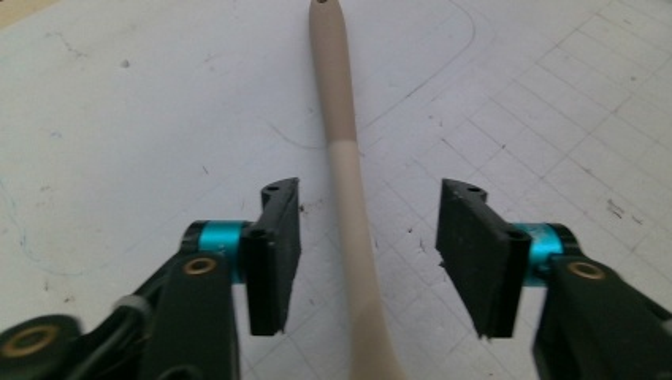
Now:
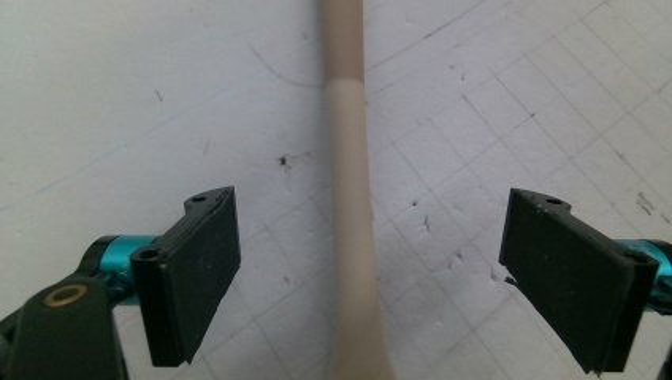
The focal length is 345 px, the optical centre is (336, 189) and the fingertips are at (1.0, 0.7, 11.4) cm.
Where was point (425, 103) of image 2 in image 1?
[411, 149]
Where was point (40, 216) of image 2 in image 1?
[128, 269]
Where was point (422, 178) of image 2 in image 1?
[414, 209]
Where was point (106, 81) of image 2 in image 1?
[167, 164]
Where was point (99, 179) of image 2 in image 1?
[166, 237]
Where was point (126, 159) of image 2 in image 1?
[184, 220]
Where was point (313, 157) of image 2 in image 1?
[324, 203]
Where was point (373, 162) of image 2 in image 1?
[372, 201]
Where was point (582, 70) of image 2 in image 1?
[543, 104]
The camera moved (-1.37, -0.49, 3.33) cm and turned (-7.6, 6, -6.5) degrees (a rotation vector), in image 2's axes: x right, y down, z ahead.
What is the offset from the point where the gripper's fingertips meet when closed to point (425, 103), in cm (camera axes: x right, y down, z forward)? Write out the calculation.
Match in image 1: (411, 149)
Lens distortion: small
Corrected for the turn = (411, 149) rotated by (7.6, -6, 6.5) degrees = (382, 110)
Disparity in x = 382 - 425 = -43 px
Pixels from centre = 382 - 336 = 46 px
Depth = (focal length * move right - pixels from centre * move ahead) / disparity = (345 * (-1.37) - 46 * 3.33) / (-43) = (-472.65 - 153.18) / (-43) = -625.83 / (-43) = 14.6 cm
Right of the camera = (x - centre x) * depth / focal length = (425 - 336) * 14.6 / 345 = 3.8 cm
Down from the camera = (y - centre y) * depth / focal length = (103 - 189) * 14.6 / 345 = -3.6 cm
Offset = (right, down, depth) - fingertips = (3.8, -3.6, 14.6) - (1.0, 0.7, 11.4) = (2.8, -4.3, 3.2) cm
Is that point where the fingertips would close? no
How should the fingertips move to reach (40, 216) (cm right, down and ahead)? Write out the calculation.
Match in image 1: (128, 269)
Lens distortion: small
Corrected for the turn = (128, 269) rotated by (7.6, -6, 6.5) degrees = (74, 199)
Disparity in x = 74 - 40 = 34 px
Pixels from centre = 74 - 336 = -262 px
Depth = (focal length * move right - pixels from centre * move ahead) / disparity = (345 * (-1.37) - (-262) * 3.33) / 34 = (-472.65 - (-872.46)) / 34 = 399.81 / 34 = 11.8 cm
Right of the camera: about -10.3 cm
Down from the camera: about 0.9 cm
Offset = (right, down, depth) - fingertips = (-10.3, 0.9, 11.8) - (1.0, 0.7, 11.4) = (-11.3, 0.2, 0.4) cm
Is that point where the fingertips would close? no
